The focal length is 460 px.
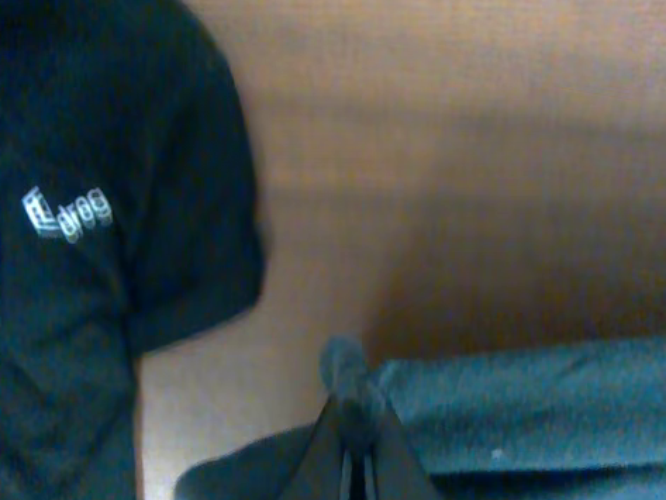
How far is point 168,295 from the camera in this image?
25.0 cm

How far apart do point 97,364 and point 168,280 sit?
0.195 ft

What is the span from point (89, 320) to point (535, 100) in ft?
0.896

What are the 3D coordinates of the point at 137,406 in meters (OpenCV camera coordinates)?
(-0.110, 0.088, 0.265)

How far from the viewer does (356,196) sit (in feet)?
0.849

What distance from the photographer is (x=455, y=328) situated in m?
0.255

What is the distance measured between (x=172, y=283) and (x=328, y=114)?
12.6cm

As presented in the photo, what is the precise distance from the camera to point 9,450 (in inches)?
10.32

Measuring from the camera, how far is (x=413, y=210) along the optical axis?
257 millimetres

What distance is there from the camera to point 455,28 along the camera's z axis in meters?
0.255

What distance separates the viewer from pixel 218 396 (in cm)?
26.2

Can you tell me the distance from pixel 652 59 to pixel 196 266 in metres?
0.283

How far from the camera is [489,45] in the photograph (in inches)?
10.00

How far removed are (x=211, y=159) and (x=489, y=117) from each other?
6.12 inches

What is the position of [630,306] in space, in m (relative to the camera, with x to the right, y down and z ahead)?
(0.170, 0.032, 0.250)

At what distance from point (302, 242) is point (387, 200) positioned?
0.177 feet

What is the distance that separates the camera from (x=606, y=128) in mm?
252

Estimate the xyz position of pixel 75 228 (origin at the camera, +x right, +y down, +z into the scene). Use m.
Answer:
(-0.135, -0.011, 0.249)
